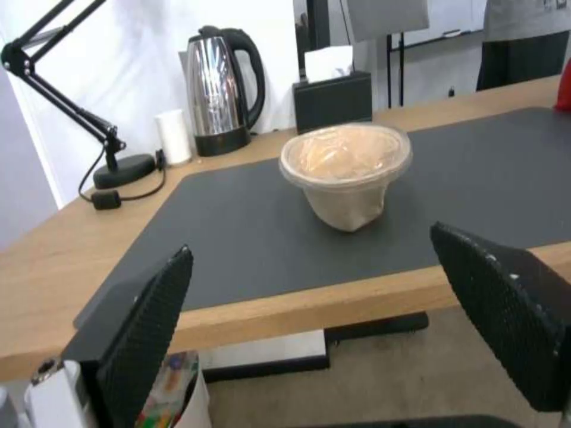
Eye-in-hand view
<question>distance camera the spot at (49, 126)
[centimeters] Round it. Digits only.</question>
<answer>89</answer>
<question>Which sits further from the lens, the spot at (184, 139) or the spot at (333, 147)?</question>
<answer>spot at (184, 139)</answer>
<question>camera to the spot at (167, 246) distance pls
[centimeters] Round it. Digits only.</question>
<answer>39</answer>
